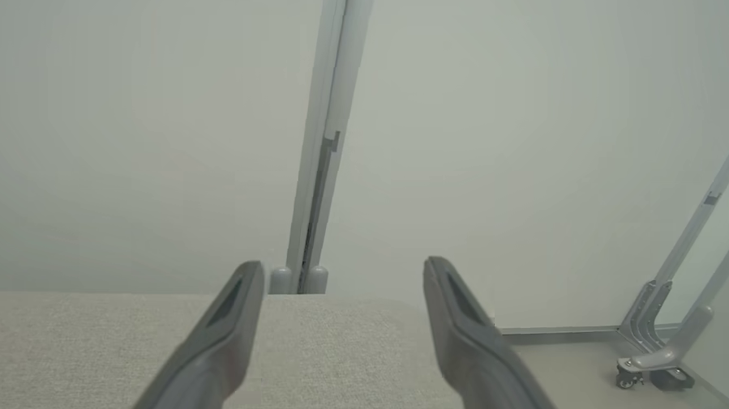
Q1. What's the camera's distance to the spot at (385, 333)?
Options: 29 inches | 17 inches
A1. 17 inches

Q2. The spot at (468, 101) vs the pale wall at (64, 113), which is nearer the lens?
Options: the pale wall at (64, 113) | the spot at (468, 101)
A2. the pale wall at (64, 113)

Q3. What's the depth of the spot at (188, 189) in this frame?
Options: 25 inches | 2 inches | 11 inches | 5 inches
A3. 25 inches

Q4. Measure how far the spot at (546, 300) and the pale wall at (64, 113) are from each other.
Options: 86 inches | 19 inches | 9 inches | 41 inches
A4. 41 inches

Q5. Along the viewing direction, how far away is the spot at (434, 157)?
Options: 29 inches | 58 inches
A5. 29 inches

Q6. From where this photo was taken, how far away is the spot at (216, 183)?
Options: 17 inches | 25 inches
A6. 25 inches

